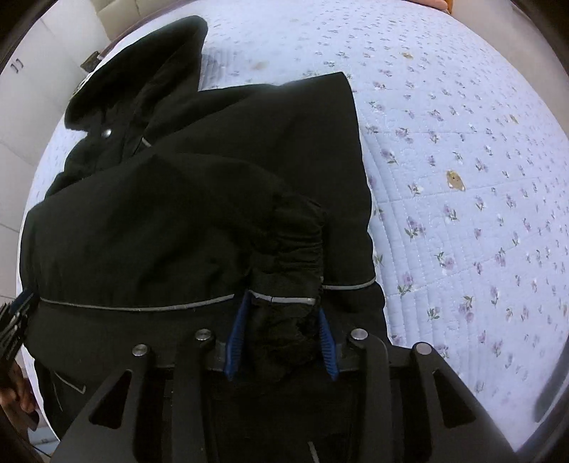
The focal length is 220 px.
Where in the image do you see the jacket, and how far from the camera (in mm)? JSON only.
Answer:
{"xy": [171, 220], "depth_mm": 116}

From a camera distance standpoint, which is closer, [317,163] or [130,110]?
[317,163]

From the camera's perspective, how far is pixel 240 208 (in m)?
0.114

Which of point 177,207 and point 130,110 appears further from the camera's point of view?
point 130,110

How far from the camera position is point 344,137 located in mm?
132

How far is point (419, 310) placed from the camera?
119 millimetres

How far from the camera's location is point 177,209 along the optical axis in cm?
11.6

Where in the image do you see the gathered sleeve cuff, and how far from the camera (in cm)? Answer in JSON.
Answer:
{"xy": [287, 270], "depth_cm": 11.0}

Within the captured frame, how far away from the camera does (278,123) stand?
13.0 cm

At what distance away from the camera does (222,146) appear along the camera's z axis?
12.5 centimetres

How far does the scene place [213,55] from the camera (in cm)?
23.6

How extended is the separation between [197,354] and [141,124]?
0.767ft

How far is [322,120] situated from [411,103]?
126 millimetres

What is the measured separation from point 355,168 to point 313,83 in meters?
0.078

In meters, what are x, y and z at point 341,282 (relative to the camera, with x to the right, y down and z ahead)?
(0.030, 0.025, 0.111)

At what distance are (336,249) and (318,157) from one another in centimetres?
5.8

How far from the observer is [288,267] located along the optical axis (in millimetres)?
110

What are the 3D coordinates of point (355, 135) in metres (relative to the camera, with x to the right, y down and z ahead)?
(0.048, -0.068, 0.133)
